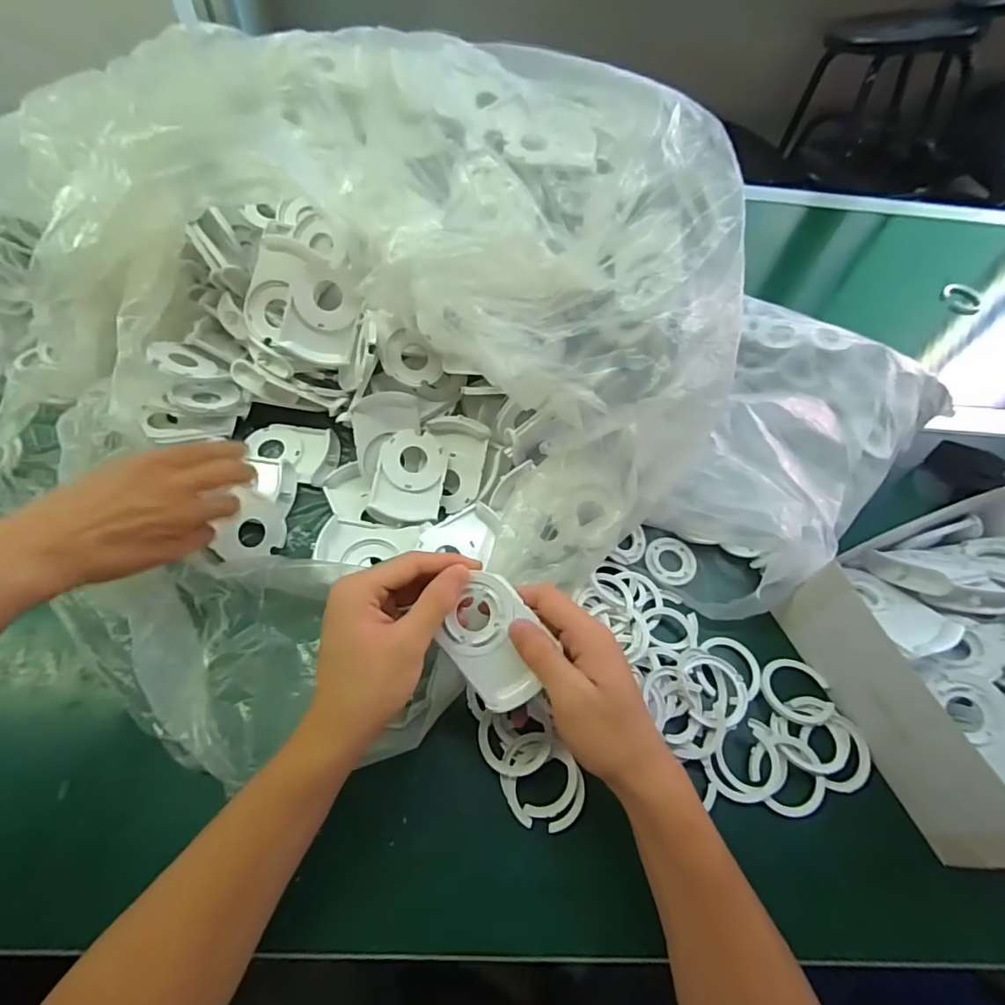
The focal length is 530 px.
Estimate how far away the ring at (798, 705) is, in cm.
40.6
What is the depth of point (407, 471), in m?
0.450
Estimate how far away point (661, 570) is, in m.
0.461
